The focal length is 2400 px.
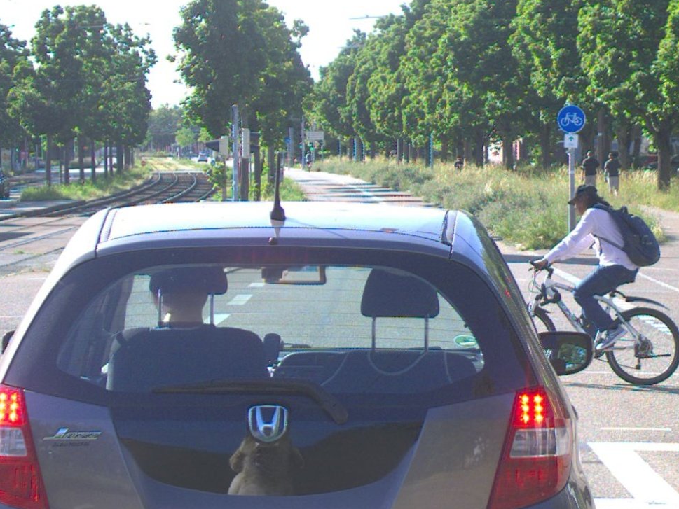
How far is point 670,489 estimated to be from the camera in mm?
13067

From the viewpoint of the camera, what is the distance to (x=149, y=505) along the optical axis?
5.74 meters

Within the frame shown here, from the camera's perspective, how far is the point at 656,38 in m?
76.2

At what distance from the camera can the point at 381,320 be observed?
273 inches

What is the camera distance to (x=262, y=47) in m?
56.4

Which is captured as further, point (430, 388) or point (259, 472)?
point (430, 388)

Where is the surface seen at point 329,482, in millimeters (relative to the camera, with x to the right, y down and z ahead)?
(-24, 547, 5823)

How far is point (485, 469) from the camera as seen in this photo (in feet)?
18.8

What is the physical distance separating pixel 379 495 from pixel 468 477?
22 centimetres

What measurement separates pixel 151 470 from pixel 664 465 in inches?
345

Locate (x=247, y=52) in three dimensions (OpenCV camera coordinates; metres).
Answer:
(-2.17, -4.72, 56.47)

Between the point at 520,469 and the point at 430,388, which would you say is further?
the point at 430,388

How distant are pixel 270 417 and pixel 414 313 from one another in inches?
21.4

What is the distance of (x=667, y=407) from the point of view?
60.4 ft

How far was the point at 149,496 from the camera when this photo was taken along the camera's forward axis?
575cm

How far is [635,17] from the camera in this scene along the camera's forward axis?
252ft

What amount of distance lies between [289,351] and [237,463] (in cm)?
250

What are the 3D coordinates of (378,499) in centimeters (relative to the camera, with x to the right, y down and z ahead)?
(9, 59, 579)

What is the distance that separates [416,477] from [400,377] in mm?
1460

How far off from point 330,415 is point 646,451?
802 cm
